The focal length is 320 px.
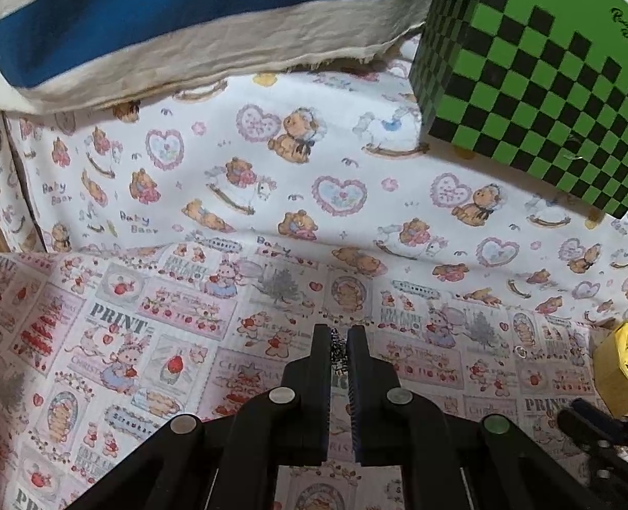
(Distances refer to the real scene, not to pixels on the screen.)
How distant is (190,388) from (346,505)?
0.379ft

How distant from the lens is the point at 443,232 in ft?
0.714

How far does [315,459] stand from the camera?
0.063m

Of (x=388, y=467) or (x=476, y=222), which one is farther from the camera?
(x=476, y=222)

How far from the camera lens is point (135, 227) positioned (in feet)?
0.855

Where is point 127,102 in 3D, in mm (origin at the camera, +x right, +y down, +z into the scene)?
(-138, -110, 183)

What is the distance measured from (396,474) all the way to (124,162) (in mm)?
294

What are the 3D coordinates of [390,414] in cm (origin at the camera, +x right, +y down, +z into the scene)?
(1.8, 3.9, 6.9)

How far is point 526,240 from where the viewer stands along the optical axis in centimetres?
20.7

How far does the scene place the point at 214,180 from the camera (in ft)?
0.725

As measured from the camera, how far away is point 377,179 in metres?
0.198

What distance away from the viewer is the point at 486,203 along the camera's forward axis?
193 millimetres

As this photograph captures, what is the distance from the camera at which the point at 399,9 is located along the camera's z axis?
161 millimetres

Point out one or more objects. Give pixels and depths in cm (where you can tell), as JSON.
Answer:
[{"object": "patterned pink cloth", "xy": [130, 319], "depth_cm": 20.2}, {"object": "dark beaded jewelry strand", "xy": [338, 345]}]

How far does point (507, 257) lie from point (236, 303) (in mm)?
215

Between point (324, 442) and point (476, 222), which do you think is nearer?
point (324, 442)

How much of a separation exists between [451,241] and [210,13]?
0.726 ft

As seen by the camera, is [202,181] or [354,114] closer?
[354,114]
